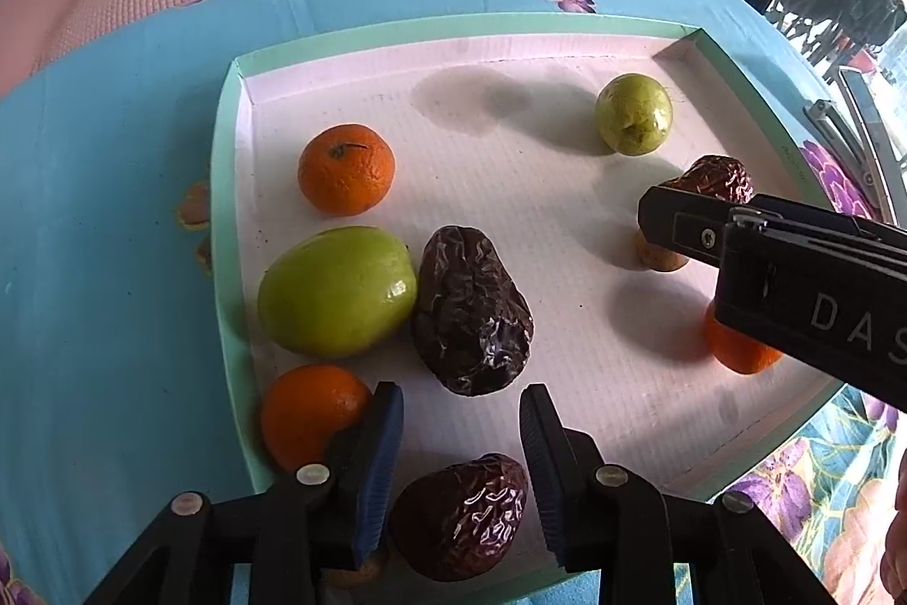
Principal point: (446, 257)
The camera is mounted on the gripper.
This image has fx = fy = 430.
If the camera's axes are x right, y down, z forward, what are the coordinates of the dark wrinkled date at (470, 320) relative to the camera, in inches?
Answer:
0.2, 0.4, 4.8
